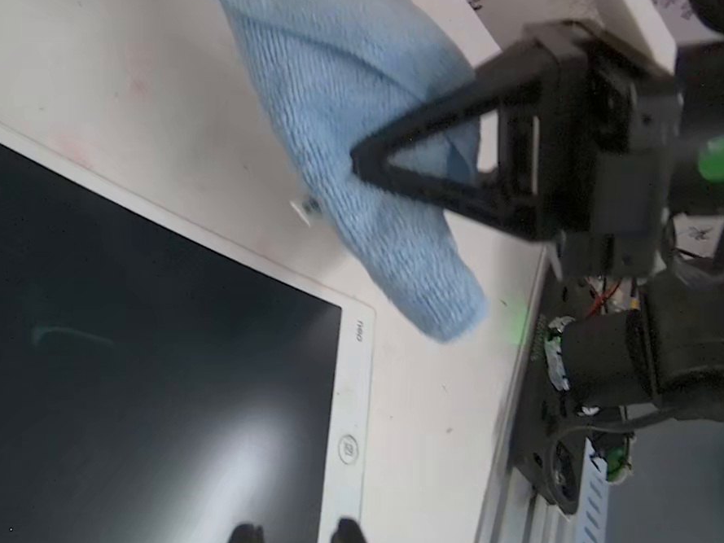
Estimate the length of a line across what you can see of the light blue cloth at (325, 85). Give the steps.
Real span: about 7.1 cm
Opposite edges: (273, 125), (421, 12)
Span in the image = sqrt((421 - 273)^2 + (125 - 12)^2) = 186 px
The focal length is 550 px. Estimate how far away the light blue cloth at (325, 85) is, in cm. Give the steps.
Depth = focal length * real span / span in the image = 550 * 7.1 / 186 = 21.0 cm
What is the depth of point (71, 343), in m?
0.220
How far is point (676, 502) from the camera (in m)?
0.495
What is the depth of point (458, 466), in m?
0.337
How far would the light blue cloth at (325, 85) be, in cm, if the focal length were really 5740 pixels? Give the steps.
Depth = focal length * real span / span in the image = 5740 * 7.1 / 186 = 219.1 cm
